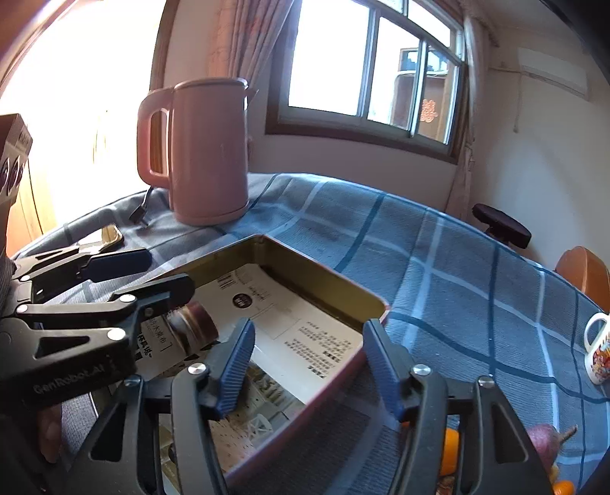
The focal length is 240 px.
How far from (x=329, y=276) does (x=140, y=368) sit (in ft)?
0.566

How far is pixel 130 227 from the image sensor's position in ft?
0.983

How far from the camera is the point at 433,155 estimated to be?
155.0 centimetres

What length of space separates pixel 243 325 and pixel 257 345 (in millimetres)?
75

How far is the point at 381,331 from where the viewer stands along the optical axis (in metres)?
0.102

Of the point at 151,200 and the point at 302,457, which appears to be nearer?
the point at 302,457

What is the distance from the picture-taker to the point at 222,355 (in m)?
0.085

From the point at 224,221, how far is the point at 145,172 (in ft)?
0.534

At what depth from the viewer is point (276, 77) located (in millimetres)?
818

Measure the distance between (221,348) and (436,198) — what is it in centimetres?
223.7

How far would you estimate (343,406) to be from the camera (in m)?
0.137

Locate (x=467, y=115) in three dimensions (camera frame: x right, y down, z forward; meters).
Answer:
(1.462, -1.336, 1.439)

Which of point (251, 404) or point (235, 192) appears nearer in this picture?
point (251, 404)

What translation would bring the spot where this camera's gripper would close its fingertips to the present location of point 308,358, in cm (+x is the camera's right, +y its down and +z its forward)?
(0.0, 3.7, 3.9)

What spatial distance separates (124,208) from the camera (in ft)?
1.032

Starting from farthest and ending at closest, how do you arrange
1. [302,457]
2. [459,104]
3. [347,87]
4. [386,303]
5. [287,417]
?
[459,104], [347,87], [386,303], [287,417], [302,457]

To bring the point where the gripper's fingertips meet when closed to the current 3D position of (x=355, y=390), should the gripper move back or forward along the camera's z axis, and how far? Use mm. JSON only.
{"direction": "forward", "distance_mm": 19}

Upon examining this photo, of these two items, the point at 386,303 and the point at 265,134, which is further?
the point at 265,134

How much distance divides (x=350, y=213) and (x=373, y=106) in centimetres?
132.7

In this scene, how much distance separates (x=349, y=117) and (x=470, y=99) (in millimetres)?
1370

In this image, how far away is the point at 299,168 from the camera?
1143 mm

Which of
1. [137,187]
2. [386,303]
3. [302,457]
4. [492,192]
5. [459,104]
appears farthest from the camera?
[492,192]

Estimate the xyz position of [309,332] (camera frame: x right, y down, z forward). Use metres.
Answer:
(0.001, 0.059, 0.189)

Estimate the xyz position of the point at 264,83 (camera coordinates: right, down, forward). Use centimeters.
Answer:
(-19.1, -80.1, 80.7)

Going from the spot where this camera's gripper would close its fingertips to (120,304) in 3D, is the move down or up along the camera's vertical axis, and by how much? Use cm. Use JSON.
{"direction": "up", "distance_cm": 1.8}

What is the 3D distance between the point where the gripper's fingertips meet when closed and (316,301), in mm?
88

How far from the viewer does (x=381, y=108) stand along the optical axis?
1258mm
